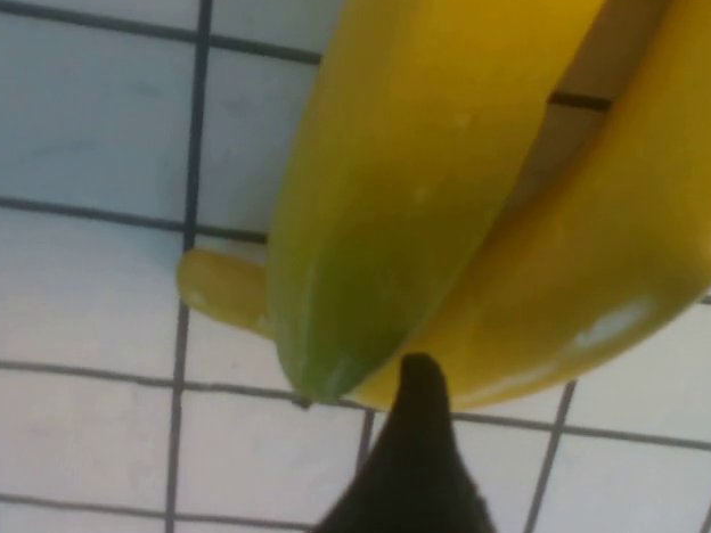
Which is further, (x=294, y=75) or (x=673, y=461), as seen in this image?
(x=673, y=461)

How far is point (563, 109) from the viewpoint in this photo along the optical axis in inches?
6.22

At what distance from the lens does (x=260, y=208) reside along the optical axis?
162mm

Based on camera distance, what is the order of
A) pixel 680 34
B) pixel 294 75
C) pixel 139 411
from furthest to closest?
pixel 139 411 → pixel 294 75 → pixel 680 34

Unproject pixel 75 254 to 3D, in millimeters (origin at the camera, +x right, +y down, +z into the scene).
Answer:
(-66, -3, 164)

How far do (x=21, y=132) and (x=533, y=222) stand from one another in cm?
11.3

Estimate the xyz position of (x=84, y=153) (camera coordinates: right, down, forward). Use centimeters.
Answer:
(-6.1, -2.5, 15.7)

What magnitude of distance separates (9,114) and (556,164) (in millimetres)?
123

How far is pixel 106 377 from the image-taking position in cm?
17.5

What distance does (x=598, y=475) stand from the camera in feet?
0.625

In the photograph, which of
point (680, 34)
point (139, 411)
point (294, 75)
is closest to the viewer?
point (680, 34)

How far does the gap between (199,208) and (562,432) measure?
11.1 centimetres

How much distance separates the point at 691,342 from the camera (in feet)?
0.586

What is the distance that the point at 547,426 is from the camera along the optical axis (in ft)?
0.607

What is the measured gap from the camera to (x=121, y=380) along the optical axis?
0.575 feet

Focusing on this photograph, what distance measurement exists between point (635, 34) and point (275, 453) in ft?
0.439

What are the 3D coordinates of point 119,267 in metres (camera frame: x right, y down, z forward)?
(-0.056, 0.000, 0.166)

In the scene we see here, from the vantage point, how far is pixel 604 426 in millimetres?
186

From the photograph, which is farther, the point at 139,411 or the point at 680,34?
the point at 139,411

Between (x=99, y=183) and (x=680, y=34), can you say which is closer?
(x=680, y=34)

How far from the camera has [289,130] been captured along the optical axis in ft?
0.515

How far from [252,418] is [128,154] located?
7.3 centimetres

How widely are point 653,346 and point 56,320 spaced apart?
150 millimetres
